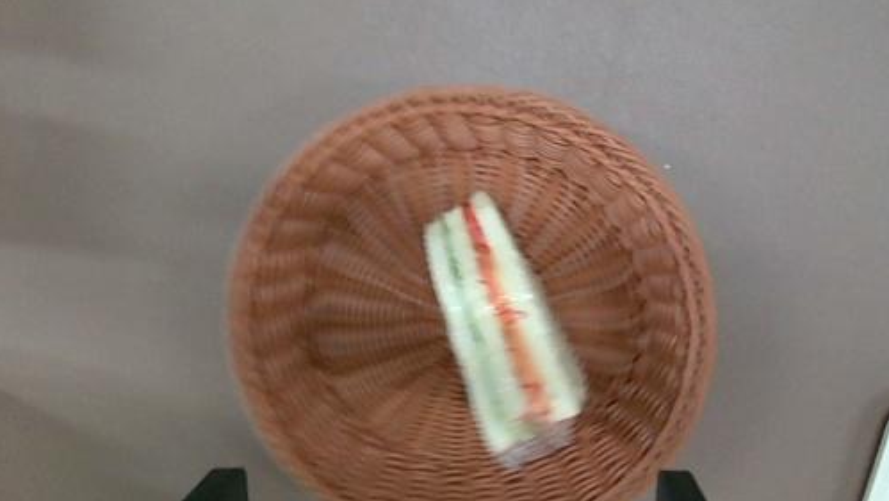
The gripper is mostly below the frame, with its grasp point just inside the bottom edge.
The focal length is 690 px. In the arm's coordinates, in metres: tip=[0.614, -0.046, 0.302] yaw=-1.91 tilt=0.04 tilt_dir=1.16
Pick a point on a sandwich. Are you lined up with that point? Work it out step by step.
Sandwich: pixel (505, 330)
Going straight down, the gripper lands at: (499, 290)
Offset right in the picture ≈ 0.004 m
Offset up in the picture ≈ -0.020 m
Picture right, in the arm's axes = (cos(yaw), sin(yaw)) = (cos(-1.91), sin(-1.91)) = (-0.333, -0.943)
Picture up, in the arm's axes = (-sin(yaw), cos(yaw)) = (0.943, -0.333)
Move = offset right × picture right + offset up × picture up = 0.004 × (-0.333, -0.943) + (-0.020) × (0.943, -0.333) = (-0.020, 0.003) m
Goal = tip + move = (0.614, -0.046) + (-0.020, 0.003) = (0.594, -0.043) m
Distance to move = √((-0.020)² + 0.003²) = 0.02022 m
Lined up (within 0.02 m)? 0.02022 ≥ 0.02, so no
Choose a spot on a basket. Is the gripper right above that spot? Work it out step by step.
Basket: pixel (318, 359)
Going straight down, the gripper lands at: (499, 290)
Offset right in the picture ≈ -0.126 m
Offset up in the picture ≈ -0.064 m
Picture right, in the arm's axes = (cos(yaw), sin(yaw)) = (cos(-1.91), sin(-1.91)) = (-0.333, -0.943)
Picture up, in the arm's axes = (-sin(yaw), cos(yaw)) = (0.943, -0.333)
Move = offset right × picture right + offset up × picture up = -0.126 × (-0.333, -0.943) + (-0.064) × (0.943, -0.333) = (-0.018, 0.140) m
Goal = tip + move = (0.614, -0.046) + (-0.018, 0.140) = (0.596, 0.094) m
Distance to move = √((-0.018)² + 0.140²) = 0.141 m
Lined up (within 0.02 m)? 0.141 ≥ 0.02, so no
